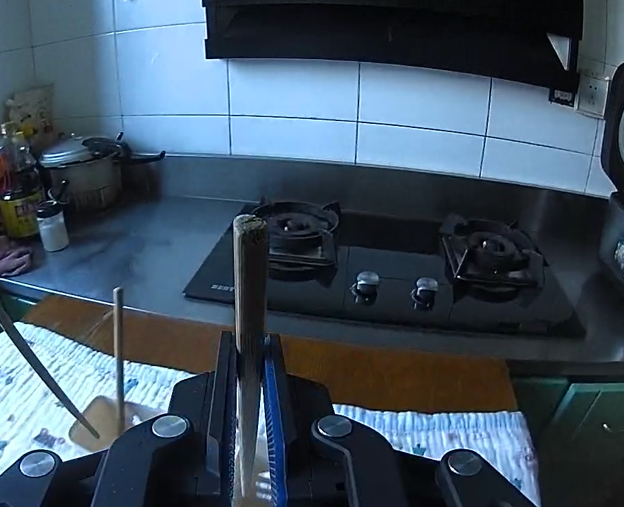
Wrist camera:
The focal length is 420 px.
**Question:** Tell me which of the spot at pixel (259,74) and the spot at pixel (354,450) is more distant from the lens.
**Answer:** the spot at pixel (259,74)

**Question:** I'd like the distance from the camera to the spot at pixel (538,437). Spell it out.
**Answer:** sixty-seven centimetres

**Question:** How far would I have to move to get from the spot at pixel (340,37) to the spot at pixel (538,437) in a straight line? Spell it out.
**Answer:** ninety-two centimetres

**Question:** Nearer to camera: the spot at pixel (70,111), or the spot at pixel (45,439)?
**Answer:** the spot at pixel (45,439)

